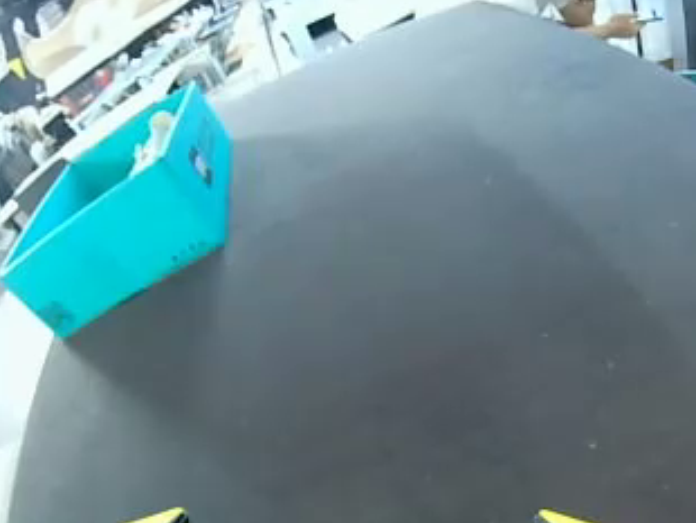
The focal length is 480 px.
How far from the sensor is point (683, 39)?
1499mm

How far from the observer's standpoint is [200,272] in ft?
1.812

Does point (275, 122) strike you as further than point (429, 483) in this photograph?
Yes

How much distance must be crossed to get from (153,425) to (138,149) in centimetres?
46.9

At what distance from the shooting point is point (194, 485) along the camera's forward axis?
1.083 feet

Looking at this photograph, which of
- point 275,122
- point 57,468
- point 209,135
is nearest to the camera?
point 57,468

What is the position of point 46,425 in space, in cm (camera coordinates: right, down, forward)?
(-37.5, 18.5, 47.4)

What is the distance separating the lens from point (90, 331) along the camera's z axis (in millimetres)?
576

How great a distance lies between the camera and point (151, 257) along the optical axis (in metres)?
0.560

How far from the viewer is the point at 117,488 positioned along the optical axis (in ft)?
1.175

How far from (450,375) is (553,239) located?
0.153 meters

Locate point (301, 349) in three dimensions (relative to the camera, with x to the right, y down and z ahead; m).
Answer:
(-0.039, 0.073, 0.392)

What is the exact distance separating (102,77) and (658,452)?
6.442m

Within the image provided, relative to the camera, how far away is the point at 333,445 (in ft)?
1.024

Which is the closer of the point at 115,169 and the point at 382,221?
the point at 382,221

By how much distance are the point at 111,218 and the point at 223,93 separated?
2.201 meters

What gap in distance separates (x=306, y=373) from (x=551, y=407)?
0.626ft

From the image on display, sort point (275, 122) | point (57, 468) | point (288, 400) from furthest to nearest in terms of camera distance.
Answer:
point (275, 122) → point (57, 468) → point (288, 400)

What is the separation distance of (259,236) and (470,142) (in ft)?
0.882

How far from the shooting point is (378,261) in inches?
17.15

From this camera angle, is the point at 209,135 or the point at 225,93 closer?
the point at 209,135

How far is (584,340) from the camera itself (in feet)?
0.962

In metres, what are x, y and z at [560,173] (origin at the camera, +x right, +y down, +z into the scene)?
(0.205, -0.092, 0.429)
